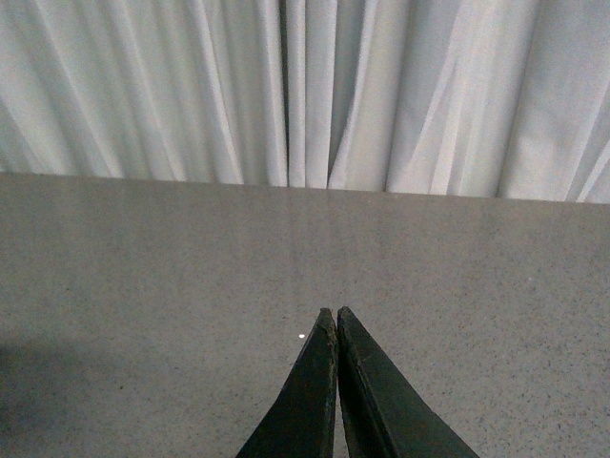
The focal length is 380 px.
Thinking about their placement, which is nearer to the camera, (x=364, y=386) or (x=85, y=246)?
(x=364, y=386)

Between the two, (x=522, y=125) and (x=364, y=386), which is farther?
(x=522, y=125)

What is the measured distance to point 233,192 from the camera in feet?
2.291

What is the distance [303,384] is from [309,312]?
363 millimetres

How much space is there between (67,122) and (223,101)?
0.335 metres

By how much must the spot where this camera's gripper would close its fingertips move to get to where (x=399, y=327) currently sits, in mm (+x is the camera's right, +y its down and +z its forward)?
(93, 78, 304)

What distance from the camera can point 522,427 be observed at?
306mm

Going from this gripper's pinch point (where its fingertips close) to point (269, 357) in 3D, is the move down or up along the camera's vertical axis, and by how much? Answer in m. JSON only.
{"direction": "down", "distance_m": 0.100}

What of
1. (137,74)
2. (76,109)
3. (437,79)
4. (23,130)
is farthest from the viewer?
(23,130)

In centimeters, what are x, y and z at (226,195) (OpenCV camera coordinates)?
(-14.3, -7.0, 68.8)

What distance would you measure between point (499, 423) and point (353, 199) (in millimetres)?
414

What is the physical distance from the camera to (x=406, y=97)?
566 millimetres

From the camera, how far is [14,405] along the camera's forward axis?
0.339 meters

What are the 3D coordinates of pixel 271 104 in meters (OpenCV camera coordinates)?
(-0.055, -0.207, 0.607)

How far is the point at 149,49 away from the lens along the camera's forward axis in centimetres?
62.1

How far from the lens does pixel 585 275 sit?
1.530 ft

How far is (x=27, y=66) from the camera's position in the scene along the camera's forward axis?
0.686 metres

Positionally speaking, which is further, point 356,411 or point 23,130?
point 23,130

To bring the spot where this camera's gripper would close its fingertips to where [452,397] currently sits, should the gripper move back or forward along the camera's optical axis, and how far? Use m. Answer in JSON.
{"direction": "forward", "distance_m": 0.231}

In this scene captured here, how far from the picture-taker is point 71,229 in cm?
60.0

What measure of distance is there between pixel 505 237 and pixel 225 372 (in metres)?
0.426

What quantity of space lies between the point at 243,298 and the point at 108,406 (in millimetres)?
174

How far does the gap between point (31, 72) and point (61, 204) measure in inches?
10.03

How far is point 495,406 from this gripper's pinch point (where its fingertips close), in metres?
0.298

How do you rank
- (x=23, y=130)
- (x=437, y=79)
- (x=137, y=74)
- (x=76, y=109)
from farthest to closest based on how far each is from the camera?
(x=23, y=130)
(x=76, y=109)
(x=137, y=74)
(x=437, y=79)

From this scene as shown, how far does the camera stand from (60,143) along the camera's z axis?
0.775m

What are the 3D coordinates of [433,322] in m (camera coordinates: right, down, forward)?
(0.138, 0.096, 0.408)
